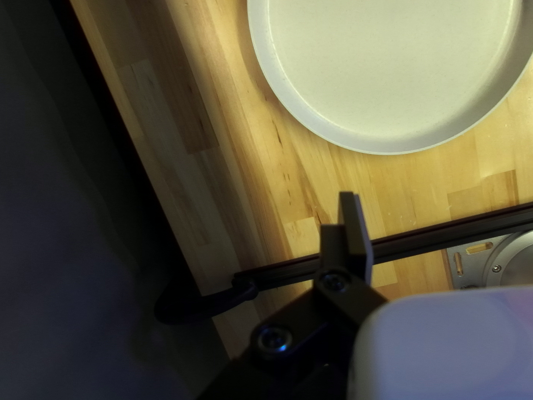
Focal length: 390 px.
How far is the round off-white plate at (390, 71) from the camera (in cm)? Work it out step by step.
Actual span ≈ 22.4 cm
Edge pixels: (265, 77), (519, 77)
Span in the image = 519 − 265 = 254 px
Depth = focal length × actual span ÷ span in the image = 390 × 22.4 ÷ 254 = 34.4 cm
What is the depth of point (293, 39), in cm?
35.3
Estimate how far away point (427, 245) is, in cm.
42.3
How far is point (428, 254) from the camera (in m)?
0.433
